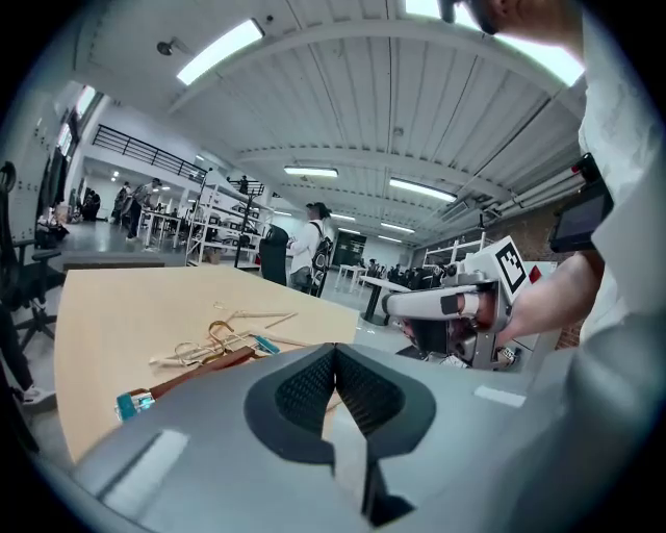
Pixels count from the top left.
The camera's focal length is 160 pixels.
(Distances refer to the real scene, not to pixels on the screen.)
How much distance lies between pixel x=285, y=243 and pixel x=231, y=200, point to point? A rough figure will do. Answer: 270 cm.
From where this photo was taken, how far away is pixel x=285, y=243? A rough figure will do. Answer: 144 cm.
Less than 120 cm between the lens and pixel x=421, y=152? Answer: No.
